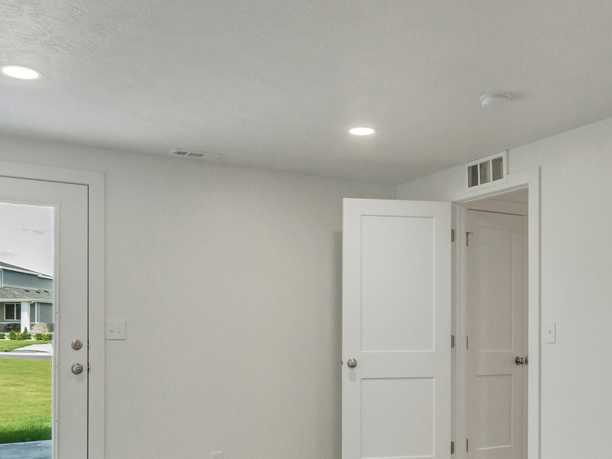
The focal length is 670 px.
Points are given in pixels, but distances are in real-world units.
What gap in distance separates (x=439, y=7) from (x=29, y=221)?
9.45 ft

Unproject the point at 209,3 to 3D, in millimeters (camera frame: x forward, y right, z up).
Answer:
(2472, -317, 751)

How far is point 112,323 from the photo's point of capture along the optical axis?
4323 mm

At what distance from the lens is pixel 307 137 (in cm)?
410

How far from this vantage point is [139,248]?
4475 millimetres

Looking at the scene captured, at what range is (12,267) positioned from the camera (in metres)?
4.18

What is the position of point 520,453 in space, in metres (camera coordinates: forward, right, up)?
(5.02, 1.71, -1.78)

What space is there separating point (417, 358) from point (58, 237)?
7.98 ft

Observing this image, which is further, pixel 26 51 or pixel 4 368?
pixel 4 368

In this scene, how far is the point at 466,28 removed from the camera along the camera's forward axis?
8.45 feet

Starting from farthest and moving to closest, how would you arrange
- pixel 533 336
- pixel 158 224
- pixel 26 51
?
pixel 158 224 → pixel 533 336 → pixel 26 51

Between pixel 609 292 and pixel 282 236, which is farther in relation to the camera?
pixel 282 236

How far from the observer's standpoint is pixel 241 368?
4672mm

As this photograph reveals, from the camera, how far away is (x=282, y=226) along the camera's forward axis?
195 inches

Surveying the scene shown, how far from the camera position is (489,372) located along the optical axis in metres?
4.90

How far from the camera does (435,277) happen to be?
4.64 metres

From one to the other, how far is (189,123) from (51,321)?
149cm

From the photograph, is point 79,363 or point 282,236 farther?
point 282,236

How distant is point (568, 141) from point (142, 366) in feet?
9.65

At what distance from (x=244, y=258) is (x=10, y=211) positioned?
1463mm

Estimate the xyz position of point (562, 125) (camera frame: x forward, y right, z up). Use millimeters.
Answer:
(3715, 1421, 560)

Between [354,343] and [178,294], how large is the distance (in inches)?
48.3

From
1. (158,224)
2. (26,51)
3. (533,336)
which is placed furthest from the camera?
(158,224)
